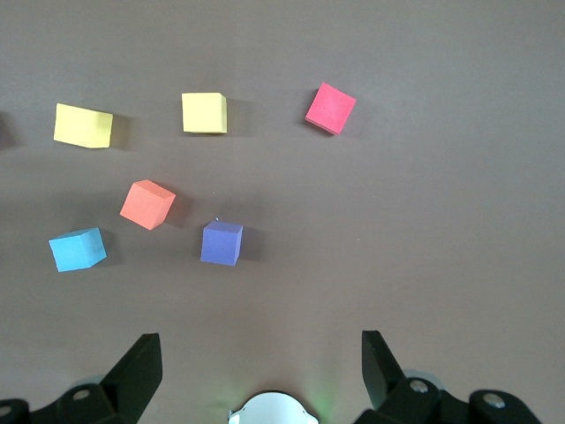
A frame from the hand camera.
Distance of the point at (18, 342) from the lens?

Roughly 0.707m from the viewpoint.

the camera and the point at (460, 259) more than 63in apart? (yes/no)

no

